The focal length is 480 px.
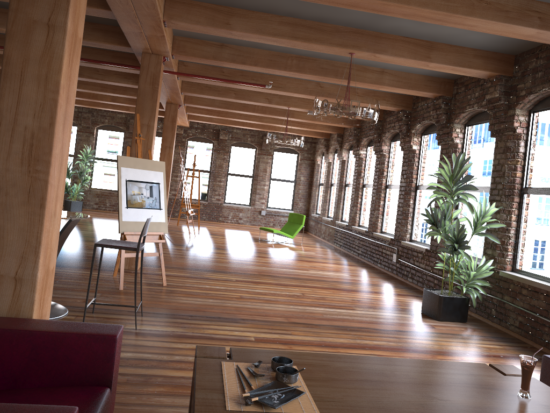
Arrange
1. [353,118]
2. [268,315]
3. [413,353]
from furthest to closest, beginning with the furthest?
1. [353,118]
2. [268,315]
3. [413,353]

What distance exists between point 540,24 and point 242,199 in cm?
1264

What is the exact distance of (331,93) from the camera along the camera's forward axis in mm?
5508

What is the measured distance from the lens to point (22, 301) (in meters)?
2.40

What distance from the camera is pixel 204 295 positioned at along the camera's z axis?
5747 millimetres

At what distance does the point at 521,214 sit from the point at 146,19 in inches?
197

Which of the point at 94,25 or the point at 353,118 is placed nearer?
the point at 353,118

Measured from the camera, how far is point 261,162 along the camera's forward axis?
16320 mm

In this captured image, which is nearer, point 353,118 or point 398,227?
point 353,118

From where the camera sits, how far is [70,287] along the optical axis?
17.6 ft

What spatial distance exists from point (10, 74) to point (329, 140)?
41.7 feet

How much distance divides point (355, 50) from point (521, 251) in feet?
10.4

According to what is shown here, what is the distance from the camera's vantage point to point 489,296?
6.03 meters

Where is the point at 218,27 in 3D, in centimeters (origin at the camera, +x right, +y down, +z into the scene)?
(-65, -180, 545)

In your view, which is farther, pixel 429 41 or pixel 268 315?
pixel 429 41

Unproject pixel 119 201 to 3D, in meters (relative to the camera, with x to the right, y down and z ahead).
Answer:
(-1.86, 0.21, 5.70)

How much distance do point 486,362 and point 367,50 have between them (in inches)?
142

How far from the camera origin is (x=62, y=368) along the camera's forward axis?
7.26ft

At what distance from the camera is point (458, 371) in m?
2.43

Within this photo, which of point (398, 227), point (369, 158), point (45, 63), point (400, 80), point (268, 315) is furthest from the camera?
point (369, 158)

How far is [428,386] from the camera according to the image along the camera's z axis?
218cm

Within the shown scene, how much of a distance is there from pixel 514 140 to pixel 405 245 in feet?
10.4

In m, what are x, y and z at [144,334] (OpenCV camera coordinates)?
(-1.12, 1.29, 4.09)
